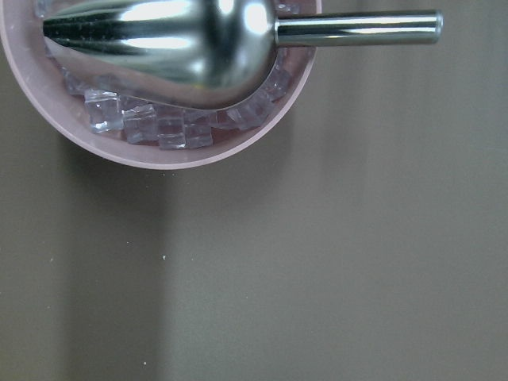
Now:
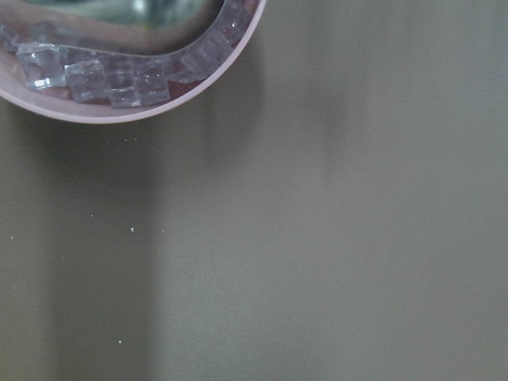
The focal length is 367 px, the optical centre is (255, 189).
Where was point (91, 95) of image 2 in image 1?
[142, 137]
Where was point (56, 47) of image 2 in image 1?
[118, 96]
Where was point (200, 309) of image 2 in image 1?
[222, 335]
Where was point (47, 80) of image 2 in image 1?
[106, 123]
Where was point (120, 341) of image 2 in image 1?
[145, 362]
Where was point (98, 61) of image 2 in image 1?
[151, 108]
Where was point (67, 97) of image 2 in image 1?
[121, 138]
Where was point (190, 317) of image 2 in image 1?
[213, 341]
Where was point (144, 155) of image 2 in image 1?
[179, 189]
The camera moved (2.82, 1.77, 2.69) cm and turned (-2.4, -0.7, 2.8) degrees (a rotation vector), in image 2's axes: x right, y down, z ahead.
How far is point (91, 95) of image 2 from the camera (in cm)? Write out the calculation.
Match in image 1: (142, 137)
Lens distortion: small
Corrected for the turn = (142, 137) rotated by (2.4, 0.7, -2.8) degrees = (143, 127)
Parallax in x = 143 - 91 = 52 px
Pixels from centre = 143 - 255 = -112 px
Depth = (focal length * move right - pixels from centre * move ahead) / parallax = (367 * 2.82 - (-112) * 2.69) / 52 = (1034.94 - (-301.28)) / 52 = 1336.22 / 52 = 25.7 cm
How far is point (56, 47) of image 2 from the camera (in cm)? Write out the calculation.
Match in image 1: (118, 96)
Lens distortion: small
Corrected for the turn = (118, 96) rotated by (2.4, 0.7, -2.8) degrees = (117, 87)
Parallax in x = 117 - 56 = 61 px
Pixels from centre = 117 - 255 = -138 px
Depth = (focal length * move right - pixels from centre * move ahead) / parallax = (367 * 2.82 - (-138) * 2.69) / 61 = (1034.94 - (-371.22)) / 61 = 1406.16 / 61 = 23.1 cm
